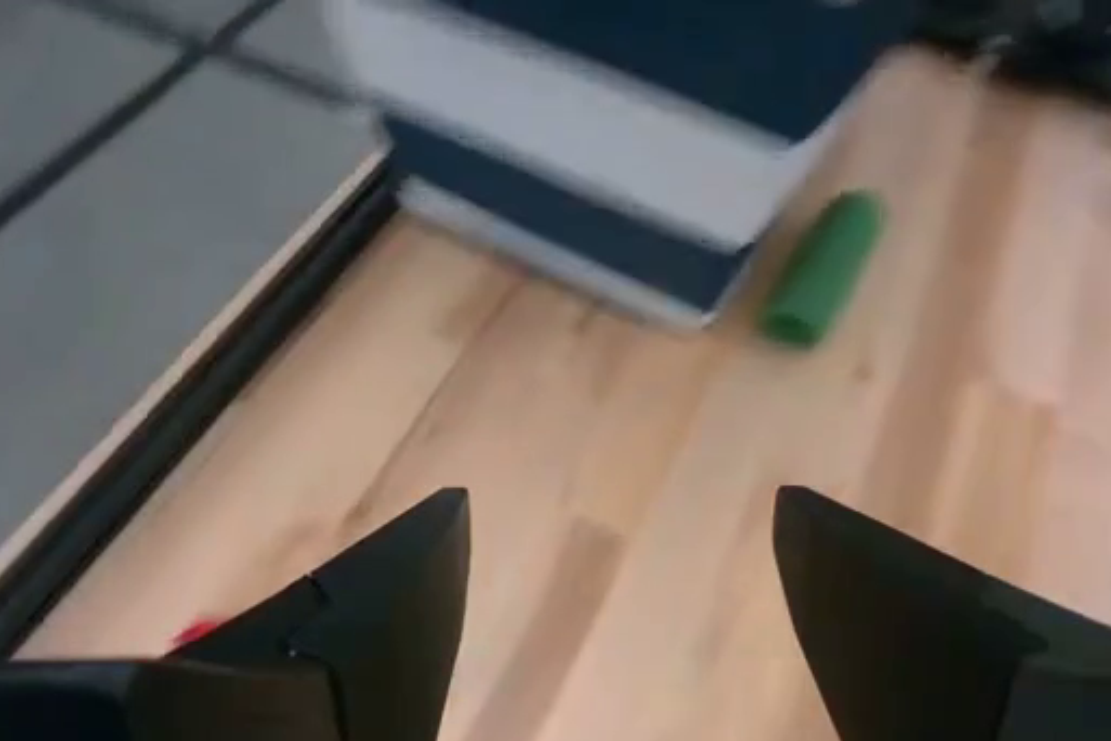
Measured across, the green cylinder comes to 0.039 m.
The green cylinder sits 0.412 m from the camera.
